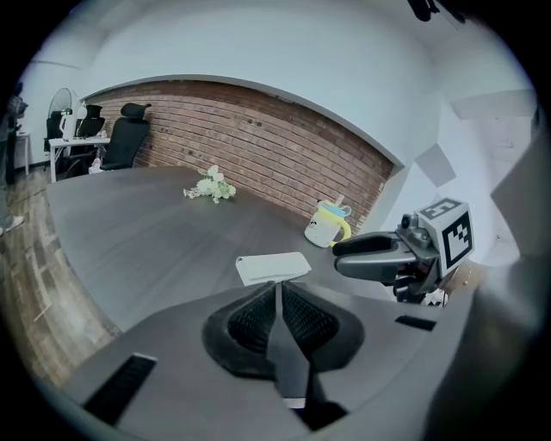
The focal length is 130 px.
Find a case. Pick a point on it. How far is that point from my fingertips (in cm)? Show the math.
Where the fingertips would meet: at (285, 279), depth ≈ 11.0 cm
Case: at (274, 267), depth ≈ 24.1 cm
Forward = object depth − fingertip depth = 24.1 − 11.0 = 13.1 cm
Right of the fingertips ≈ -1.2 cm
Down from the fingertips ≈ 3.8 cm
Distance = √(forward² + right² + down²) = √(13.1² + (-1.2)² + 3.8²) = 13.7 cm
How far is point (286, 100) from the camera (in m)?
0.69
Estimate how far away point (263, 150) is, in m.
0.82
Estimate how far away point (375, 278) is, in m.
0.13
